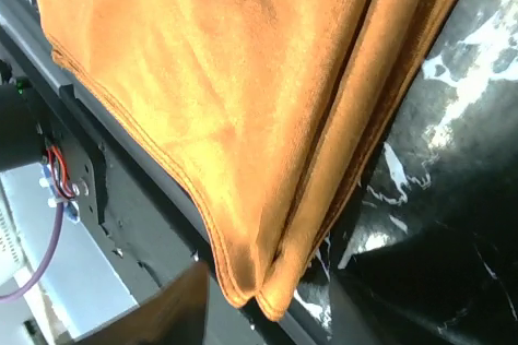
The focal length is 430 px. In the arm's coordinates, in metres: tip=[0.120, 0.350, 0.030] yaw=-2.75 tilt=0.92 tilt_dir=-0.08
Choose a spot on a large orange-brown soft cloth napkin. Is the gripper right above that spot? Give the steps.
Large orange-brown soft cloth napkin: pixel (259, 71)
Spot straight below the gripper: (278, 270)
Error right in the image ≈ -0.012 m
Error up in the image ≈ 0.066 m
Image right, in the arm's axes = (cos(yaw), sin(yaw)) = (cos(-2.75), sin(-2.75)) = (-0.924, -0.382)
Image up, in the arm's axes = (-sin(yaw), cos(yaw)) = (0.382, -0.924)
Move = error right × image right + error up × image up = -0.012 × (-0.924, -0.382) + 0.066 × (0.382, -0.924) = (0.036, -0.056) m
Target = tip + move = (0.120, 0.350) + (0.036, -0.056) = (0.156, 0.294) m
Length of the move = √(0.036² + (-0.056)²) = 0.067 m
Lined up (within 0.02 m)? 0.067 ≥ 0.02, so no
